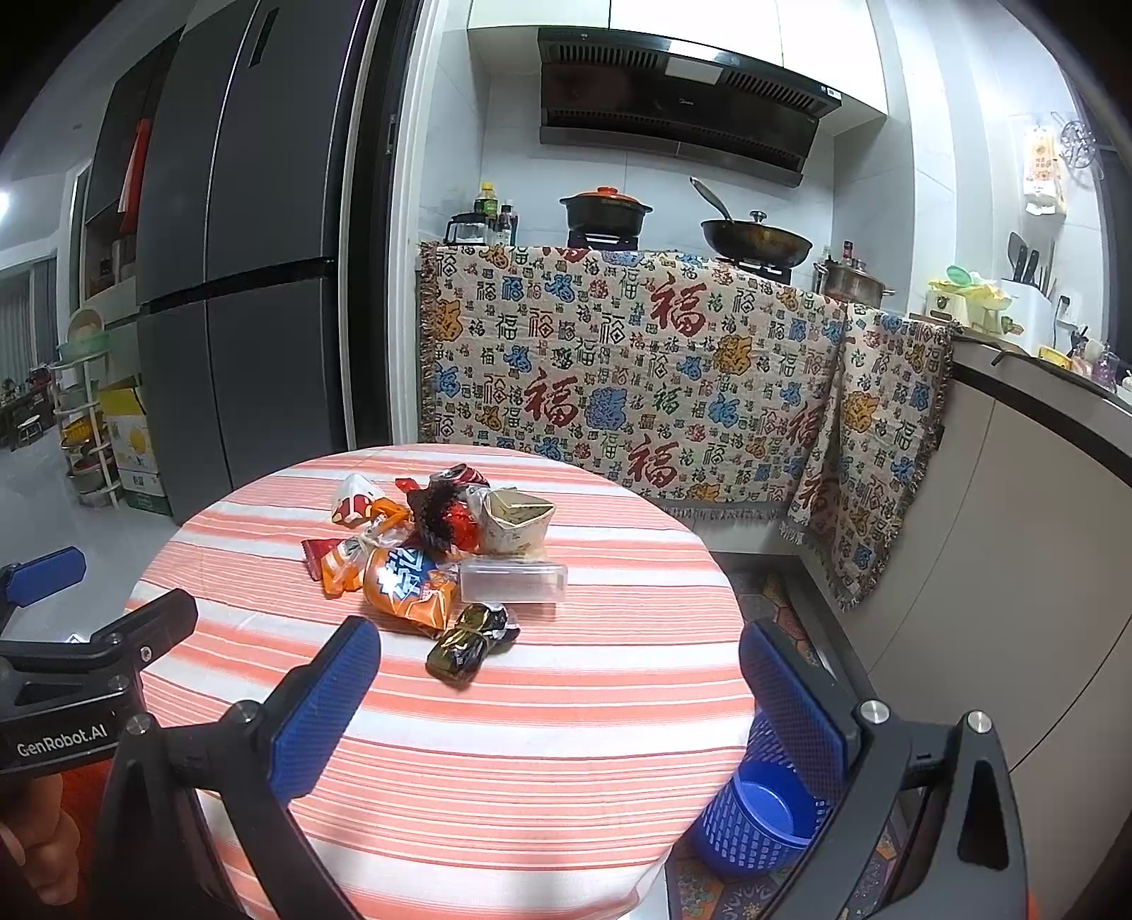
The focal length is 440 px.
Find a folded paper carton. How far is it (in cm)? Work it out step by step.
Pixel: (517, 528)
Endpoints: (479, 522), (550, 522)
Apparent span = 550 − 479 = 71 px
True span ≈ 6.5 cm
Distance = focal length × true span / apparent span = 440 × 6.5 / 71 = 40.3 cm
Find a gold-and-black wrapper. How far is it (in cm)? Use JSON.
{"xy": [468, 641], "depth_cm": 30.1}
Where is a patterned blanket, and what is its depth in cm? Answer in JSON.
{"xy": [637, 383], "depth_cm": 90.3}
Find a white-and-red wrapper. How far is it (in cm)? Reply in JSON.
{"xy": [354, 499], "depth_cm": 47.2}
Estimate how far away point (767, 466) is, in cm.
98.7
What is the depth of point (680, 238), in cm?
127.9
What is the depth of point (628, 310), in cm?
82.8
